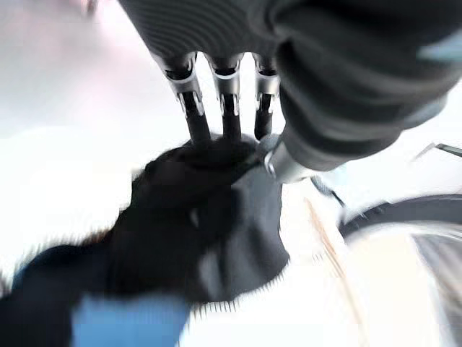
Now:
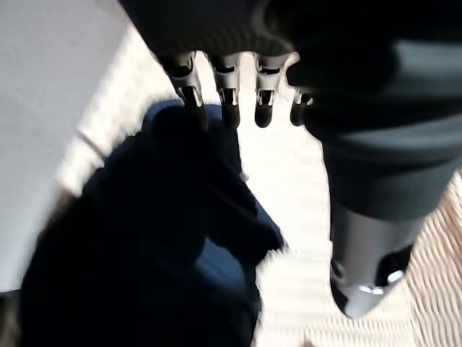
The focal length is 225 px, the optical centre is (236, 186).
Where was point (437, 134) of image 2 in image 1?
moved
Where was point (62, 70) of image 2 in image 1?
out of view
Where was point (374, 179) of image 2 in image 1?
on the gripper
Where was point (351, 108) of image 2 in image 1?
on the gripper
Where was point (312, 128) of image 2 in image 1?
on the gripper
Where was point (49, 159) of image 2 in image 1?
out of view
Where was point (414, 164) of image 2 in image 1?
on the gripper
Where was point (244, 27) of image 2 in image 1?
on the gripper
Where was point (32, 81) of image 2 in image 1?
out of view
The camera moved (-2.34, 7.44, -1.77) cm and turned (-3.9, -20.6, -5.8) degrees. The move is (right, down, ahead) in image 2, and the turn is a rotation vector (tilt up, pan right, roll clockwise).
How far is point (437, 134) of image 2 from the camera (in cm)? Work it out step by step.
Same point in image 1: it moved, so can't triangulate
Depth ≈ 4.8 cm
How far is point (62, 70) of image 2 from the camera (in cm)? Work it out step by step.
Same point in image 1: out of view, so can't triangulate
Depth ≈ 28.3 cm
